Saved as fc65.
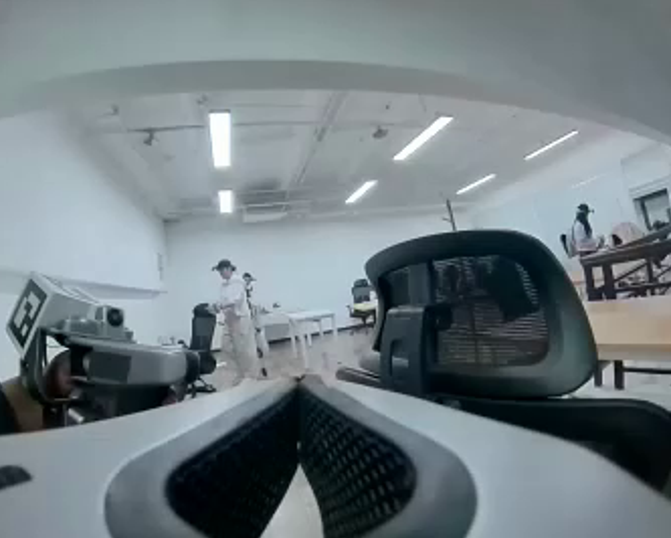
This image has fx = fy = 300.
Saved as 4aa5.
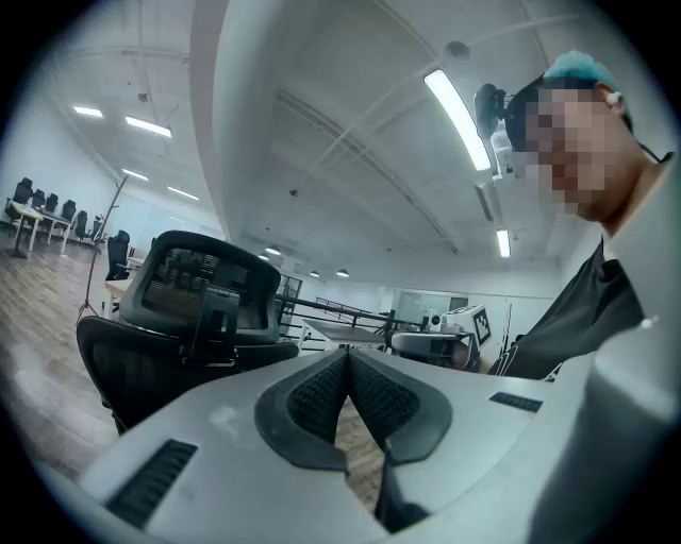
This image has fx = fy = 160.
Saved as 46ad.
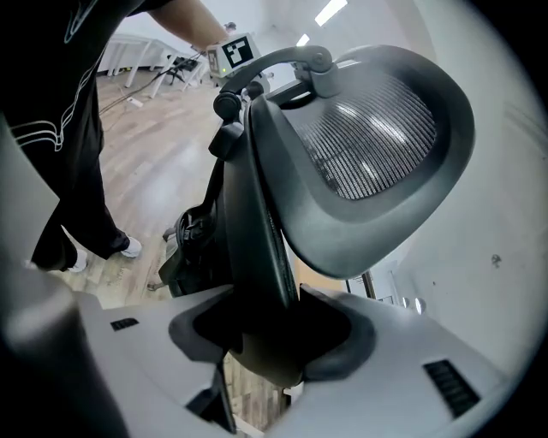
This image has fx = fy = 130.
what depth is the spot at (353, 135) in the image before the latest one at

195 centimeters

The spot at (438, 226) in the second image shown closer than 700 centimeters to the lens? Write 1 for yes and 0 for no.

1

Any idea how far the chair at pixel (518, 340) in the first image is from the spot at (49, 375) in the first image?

45 centimeters

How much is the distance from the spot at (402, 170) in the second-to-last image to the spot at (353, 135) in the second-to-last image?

99 centimeters

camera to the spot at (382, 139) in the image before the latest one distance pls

193 centimeters

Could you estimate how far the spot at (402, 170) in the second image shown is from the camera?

236 centimeters

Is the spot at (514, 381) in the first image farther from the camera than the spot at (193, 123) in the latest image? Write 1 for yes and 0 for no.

0

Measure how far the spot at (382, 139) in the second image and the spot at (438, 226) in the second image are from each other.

249 centimeters

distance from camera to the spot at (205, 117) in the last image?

177 centimeters

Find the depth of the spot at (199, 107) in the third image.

172 centimeters

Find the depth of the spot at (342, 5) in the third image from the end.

122 centimeters

